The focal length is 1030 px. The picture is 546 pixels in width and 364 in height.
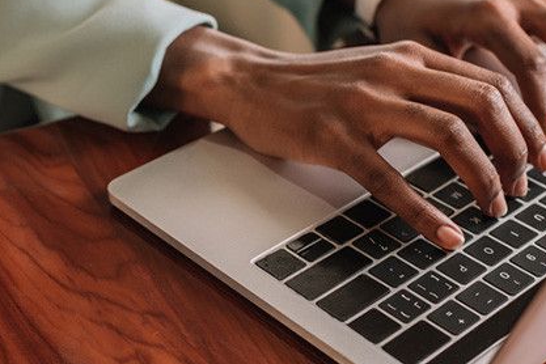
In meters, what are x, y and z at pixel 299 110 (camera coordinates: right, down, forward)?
(0.02, -0.05, 0.71)

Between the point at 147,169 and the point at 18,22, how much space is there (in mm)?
151

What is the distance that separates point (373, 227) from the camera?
2.21ft

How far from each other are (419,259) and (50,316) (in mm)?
229

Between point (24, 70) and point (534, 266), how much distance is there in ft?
1.25

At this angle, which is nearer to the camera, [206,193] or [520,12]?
[206,193]

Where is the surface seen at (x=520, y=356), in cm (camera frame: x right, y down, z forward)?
(13, 9, 54)

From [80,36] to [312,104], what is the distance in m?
0.17

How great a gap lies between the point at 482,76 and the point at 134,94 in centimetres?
24

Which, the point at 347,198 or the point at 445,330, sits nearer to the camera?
the point at 445,330

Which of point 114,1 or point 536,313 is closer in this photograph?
point 536,313

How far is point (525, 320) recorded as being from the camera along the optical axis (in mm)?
493

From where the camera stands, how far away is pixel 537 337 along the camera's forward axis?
0.53m

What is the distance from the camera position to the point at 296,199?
69cm

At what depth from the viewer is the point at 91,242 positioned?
0.66m

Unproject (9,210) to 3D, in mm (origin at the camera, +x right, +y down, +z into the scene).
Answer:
(-177, 19, 685)

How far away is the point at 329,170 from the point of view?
726 mm

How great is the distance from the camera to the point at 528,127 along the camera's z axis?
0.71 metres

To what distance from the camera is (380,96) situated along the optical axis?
2.30 ft

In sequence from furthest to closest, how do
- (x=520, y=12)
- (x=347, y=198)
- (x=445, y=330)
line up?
(x=520, y=12) → (x=347, y=198) → (x=445, y=330)

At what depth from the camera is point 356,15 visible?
944mm

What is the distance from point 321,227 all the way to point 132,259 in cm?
12

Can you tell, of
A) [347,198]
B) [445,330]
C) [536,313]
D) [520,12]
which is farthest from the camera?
[520,12]
